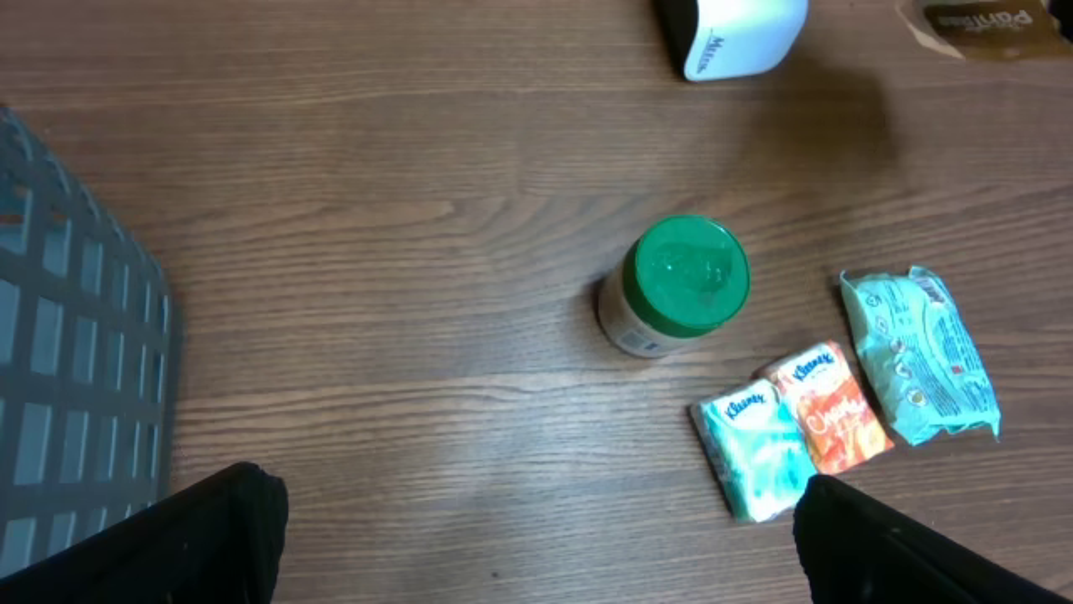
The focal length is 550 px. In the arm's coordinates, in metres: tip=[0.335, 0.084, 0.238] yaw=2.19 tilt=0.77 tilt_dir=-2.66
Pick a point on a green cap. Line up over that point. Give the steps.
Green cap: at (688, 262)
Spot straight below the gripper: (482, 480)
Offset right in the image ≈ 0.102 m
Offset up in the image ≈ 0.113 m
Image right, in the arm's axes = (cos(yaw), sin(yaw)) = (cos(2.19), sin(2.19)) = (-0.580, 0.814)
Image up, in the arm's axes = (-sin(yaw), cos(yaw)) = (-0.814, -0.580)
Move = offset right · image right + offset up · image up = 0.102 · (-0.580, 0.814) + 0.113 · (-0.814, -0.580) = (-0.151, 0.017) m
New position = tip + move = (0.335, 0.084) + (-0.151, 0.017) = (0.184, 0.101) m
Distance to move = √((-0.151)² + 0.017²) = 0.152 m
Lined up to begin with (within 0.02 m)? 0.152 ≥ 0.02, so no
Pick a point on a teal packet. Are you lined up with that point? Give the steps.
Teal packet: at (914, 344)
Spot straight below the gripper: (482, 480)
Offset right in the image ≈ 0.284 m
Offset up in the image ≈ 0.088 m
Image right, in the arm's axes = (cos(yaw), sin(yaw)) = (cos(2.19), sin(2.19)) = (-0.580, 0.814)
Image up, in the arm's axes = (-sin(yaw), cos(yaw)) = (-0.814, -0.580)
Move = offset right · image right + offset up · image up = 0.284 · (-0.580, 0.814) + 0.088 · (-0.814, -0.580) = (-0.236, 0.180) m
New position = tip + move = (0.335, 0.084) + (-0.236, 0.180) = (0.099, 0.264) m
Distance to move = √((-0.236)² + 0.180²) = 0.297 m
Lined up (within 0.02 m)? 0.297 ≥ 0.02, so no
